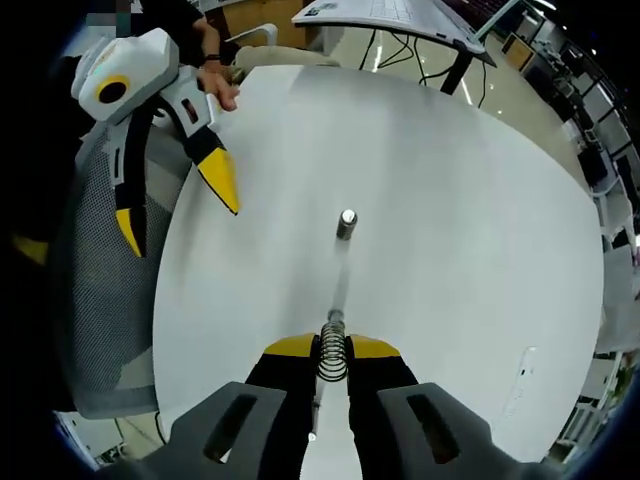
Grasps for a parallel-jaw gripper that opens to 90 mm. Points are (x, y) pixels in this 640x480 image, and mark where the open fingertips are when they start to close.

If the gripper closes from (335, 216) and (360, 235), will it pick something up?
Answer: Yes

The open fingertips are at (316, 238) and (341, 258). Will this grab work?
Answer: No

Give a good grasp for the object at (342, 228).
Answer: [[328, 223], [363, 233]]

